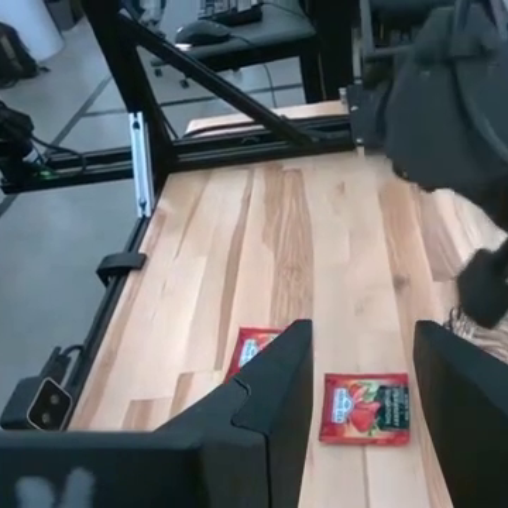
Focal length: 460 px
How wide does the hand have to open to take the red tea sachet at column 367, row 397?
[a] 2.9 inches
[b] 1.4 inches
[a] 2.9 inches
